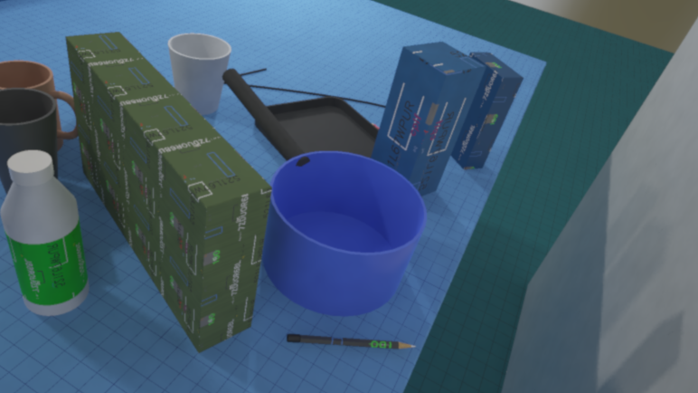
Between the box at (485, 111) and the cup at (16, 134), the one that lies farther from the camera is the box.
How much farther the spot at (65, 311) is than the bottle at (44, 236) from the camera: 61 mm.
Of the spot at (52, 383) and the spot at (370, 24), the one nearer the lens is the spot at (52, 383).
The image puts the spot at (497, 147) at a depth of 894 mm.
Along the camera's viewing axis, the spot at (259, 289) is 536 mm out.
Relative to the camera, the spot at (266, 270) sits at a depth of 555 mm.
